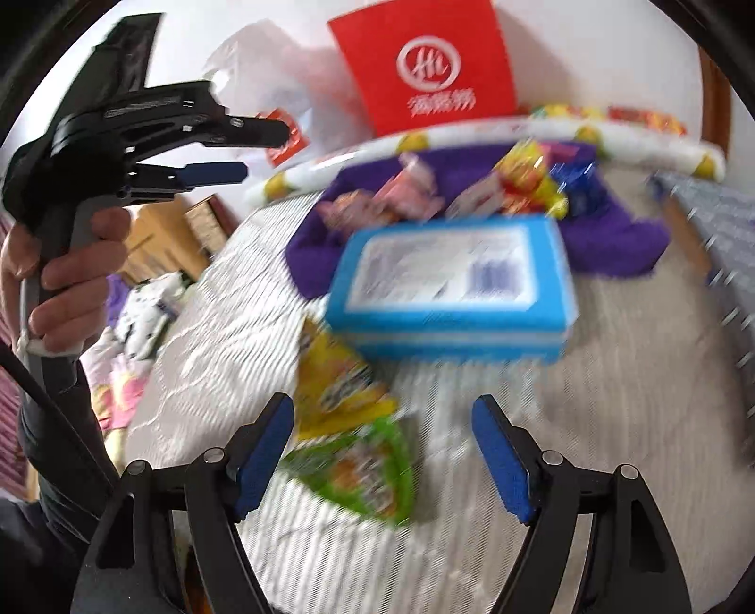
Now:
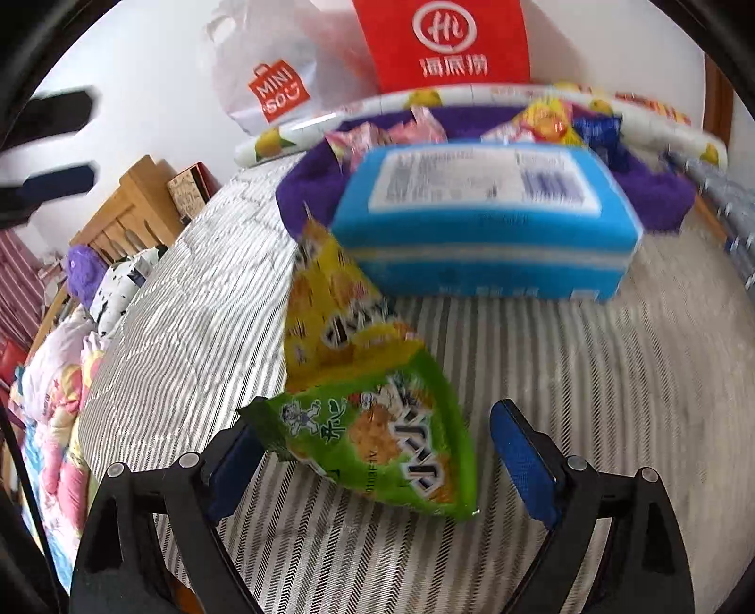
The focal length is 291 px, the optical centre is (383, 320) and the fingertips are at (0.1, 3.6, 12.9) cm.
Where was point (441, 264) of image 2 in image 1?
[407, 345]
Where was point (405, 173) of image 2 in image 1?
[378, 267]
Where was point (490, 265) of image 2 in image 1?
[442, 346]
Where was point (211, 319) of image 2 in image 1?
[239, 370]
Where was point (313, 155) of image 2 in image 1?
[311, 221]
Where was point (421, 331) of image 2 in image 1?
[394, 389]
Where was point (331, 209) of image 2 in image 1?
[327, 280]
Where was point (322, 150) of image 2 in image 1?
[317, 220]
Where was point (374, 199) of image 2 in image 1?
[351, 298]
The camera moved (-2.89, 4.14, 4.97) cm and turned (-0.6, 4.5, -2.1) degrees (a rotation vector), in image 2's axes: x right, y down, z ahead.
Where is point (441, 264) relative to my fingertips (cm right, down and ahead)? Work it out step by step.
Same point in image 1: (407, 345)
Lens distortion: small
With the camera's turn undone = (407, 345) rotated by (0.6, -4.5, 2.1) degrees = (383, 342)
Parallax in y = 342 − 264 = 78 px
Pixels from centre = 342 − 320 = 22 px
Depth = (focal length × move down − pixels from centre × move ahead) ÷ parallax = (291 × 4.14 − 22 × 4.97) ÷ 78 = (1204.74 − 109.34) ÷ 78 = 1095.4 ÷ 78 = 14.0 cm
Right of the camera = (x − centre x) × depth ÷ focal length = (441 − 383) × 14.0 ÷ 291 = 2.8 cm
Down from the camera = (y − centre y) × depth ÷ focal length = (264 − 320) × 14.0 ÷ 291 = -2.7 cm
From the fingertips = (right, down, depth) − fingertips = (2.8, -2.7, 14.0) − (0.1, 3.6, 12.9) = (2.7, -6.3, 1.1) cm
If I closed now, would that point be between the fingertips? no
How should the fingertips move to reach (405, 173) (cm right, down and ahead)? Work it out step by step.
Same point in image 1: (378, 267)
Lens distortion: too large to triangulate
Depth ≈ 14.1 cm
Right of the camera ≈ 1.2 cm
Down from the camera ≈ -7.8 cm
From the fingertips = (right, down, depth) − fingertips = (1.2, -7.8, 14.1) − (0.1, 3.6, 12.9) = (1.1, -11.4, 1.2) cm
If I closed now, would that point be between the fingertips? no
